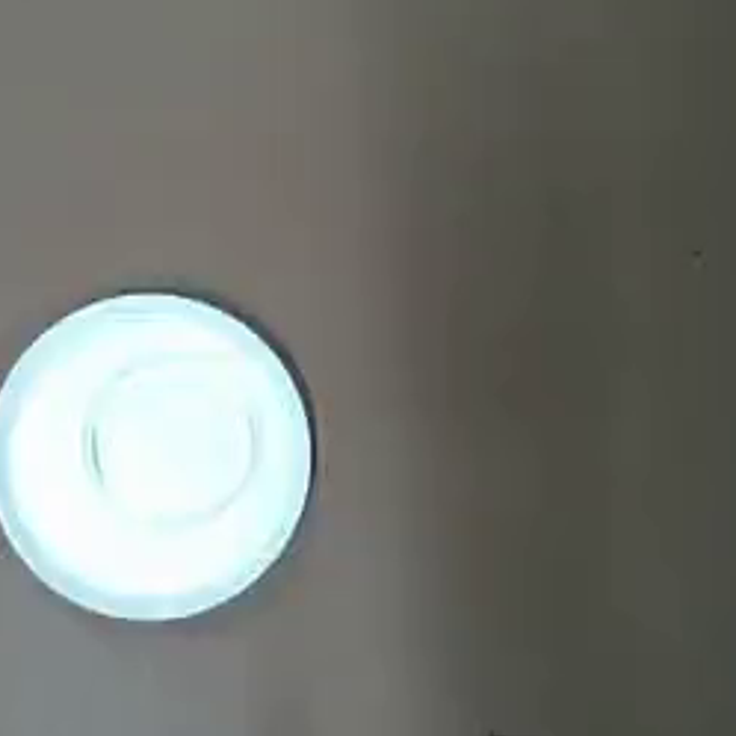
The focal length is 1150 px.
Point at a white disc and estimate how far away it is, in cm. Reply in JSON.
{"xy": [146, 435], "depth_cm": 66.5}
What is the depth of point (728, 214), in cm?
66.3
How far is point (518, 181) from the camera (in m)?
0.668
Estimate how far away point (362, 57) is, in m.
0.675
